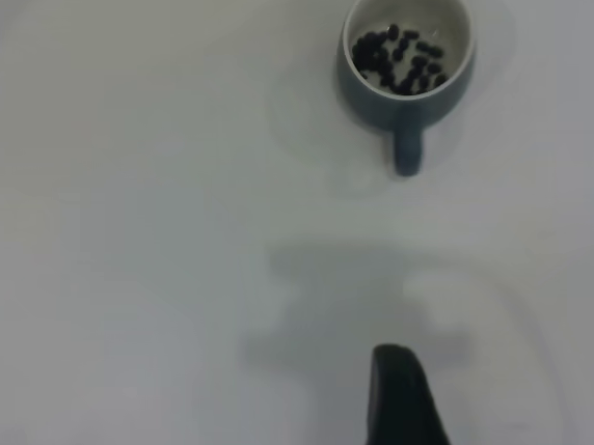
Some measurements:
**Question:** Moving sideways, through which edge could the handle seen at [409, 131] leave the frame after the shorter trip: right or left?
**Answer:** Right

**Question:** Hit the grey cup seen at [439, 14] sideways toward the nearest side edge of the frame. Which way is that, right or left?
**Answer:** Right

